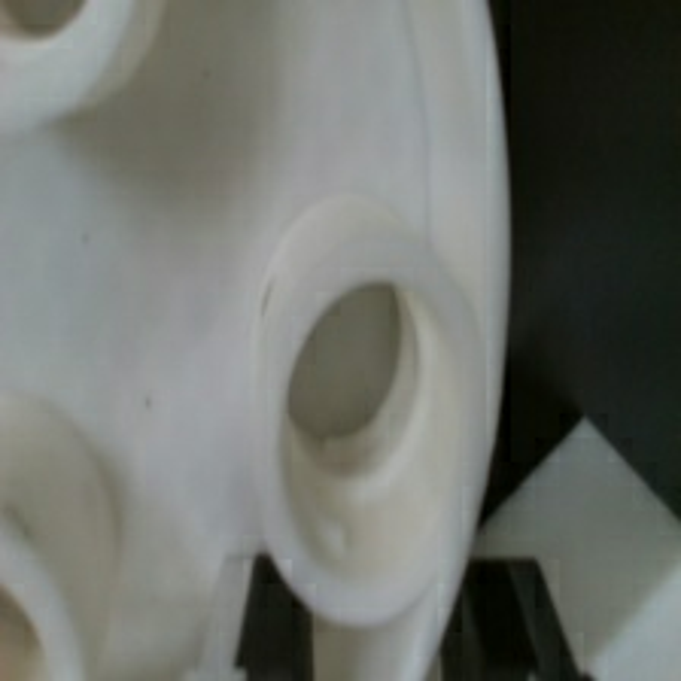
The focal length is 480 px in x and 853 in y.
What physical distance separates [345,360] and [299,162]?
26mm

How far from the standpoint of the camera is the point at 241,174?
0.319ft

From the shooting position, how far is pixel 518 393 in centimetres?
10.6

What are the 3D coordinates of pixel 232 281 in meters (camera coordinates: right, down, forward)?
(-0.024, -0.006, 0.100)

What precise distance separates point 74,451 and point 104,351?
1.4 cm

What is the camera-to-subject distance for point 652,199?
4.12 inches

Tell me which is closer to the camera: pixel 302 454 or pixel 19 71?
pixel 19 71

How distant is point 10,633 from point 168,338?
47 mm

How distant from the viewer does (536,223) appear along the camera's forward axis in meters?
0.10

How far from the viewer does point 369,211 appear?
0.10 metres

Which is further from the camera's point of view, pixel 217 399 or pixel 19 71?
pixel 217 399

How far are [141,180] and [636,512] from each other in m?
0.10

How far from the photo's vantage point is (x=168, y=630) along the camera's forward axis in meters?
0.11

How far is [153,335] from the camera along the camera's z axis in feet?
0.33

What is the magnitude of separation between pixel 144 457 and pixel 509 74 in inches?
3.41

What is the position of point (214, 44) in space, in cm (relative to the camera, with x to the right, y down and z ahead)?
(-2.5, -3.1, 9.2)

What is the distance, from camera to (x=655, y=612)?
0.08 metres

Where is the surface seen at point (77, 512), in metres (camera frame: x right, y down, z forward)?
(-0.055, 0.020, 0.099)

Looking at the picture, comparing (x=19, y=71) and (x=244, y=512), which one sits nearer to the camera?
(x=19, y=71)

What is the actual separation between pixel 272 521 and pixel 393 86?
0.182 ft

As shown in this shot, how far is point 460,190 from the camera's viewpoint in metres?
0.10
